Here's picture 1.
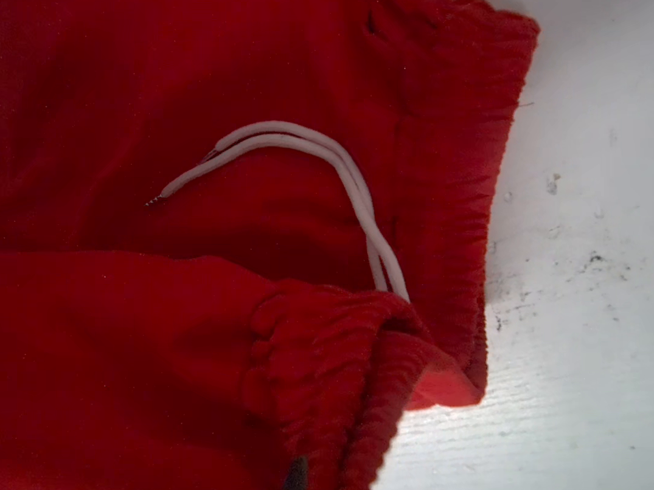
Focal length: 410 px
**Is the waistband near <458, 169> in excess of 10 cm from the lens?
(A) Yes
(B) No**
(A) Yes

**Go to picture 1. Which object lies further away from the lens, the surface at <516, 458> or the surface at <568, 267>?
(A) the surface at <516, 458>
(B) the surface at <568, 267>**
(A) the surface at <516, 458>

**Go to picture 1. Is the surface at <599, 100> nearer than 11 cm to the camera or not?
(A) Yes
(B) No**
(B) No

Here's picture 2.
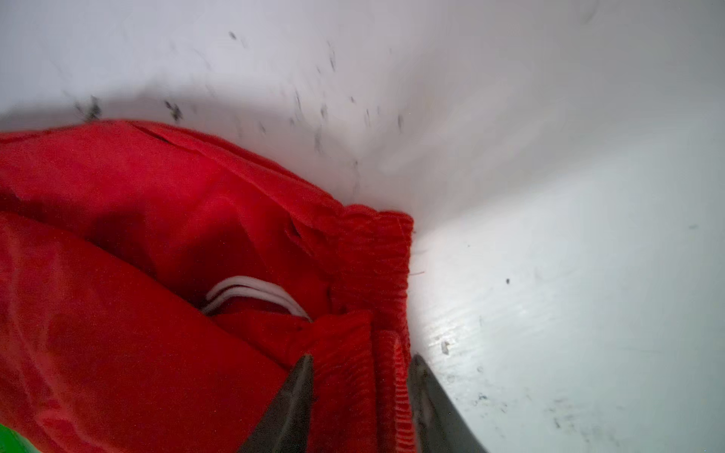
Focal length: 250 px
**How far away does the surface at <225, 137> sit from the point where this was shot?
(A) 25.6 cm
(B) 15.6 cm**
(B) 15.6 cm

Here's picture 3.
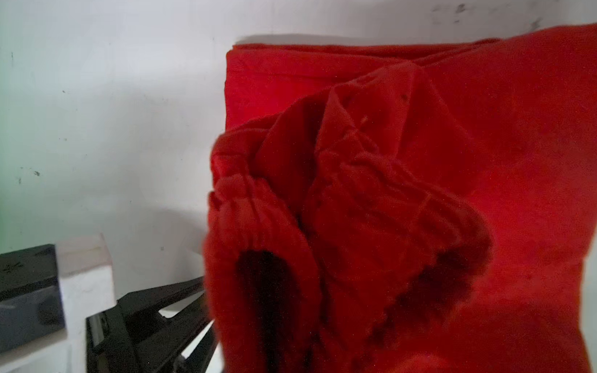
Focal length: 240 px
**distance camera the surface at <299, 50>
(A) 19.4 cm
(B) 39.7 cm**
(A) 19.4 cm

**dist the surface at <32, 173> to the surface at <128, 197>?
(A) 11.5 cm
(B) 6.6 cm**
(A) 11.5 cm

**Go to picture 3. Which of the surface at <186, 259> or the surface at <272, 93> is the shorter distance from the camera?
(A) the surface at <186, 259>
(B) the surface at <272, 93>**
(B) the surface at <272, 93>

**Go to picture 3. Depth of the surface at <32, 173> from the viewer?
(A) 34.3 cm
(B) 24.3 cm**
(B) 24.3 cm

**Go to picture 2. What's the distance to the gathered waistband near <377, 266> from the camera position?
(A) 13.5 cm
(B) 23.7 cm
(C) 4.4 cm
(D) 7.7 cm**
(A) 13.5 cm

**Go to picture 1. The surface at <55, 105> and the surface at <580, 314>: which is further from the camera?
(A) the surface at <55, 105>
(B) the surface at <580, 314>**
(A) the surface at <55, 105>

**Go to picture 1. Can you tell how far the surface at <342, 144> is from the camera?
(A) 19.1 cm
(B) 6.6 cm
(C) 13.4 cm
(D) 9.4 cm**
(A) 19.1 cm

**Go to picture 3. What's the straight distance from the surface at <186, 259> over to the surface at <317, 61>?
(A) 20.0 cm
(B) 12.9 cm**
(A) 20.0 cm

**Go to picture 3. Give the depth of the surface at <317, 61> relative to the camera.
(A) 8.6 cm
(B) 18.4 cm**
(B) 18.4 cm

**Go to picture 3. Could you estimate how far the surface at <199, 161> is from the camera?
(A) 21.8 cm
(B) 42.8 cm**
(A) 21.8 cm

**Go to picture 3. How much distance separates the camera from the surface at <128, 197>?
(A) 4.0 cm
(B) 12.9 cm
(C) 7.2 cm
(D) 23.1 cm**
(D) 23.1 cm

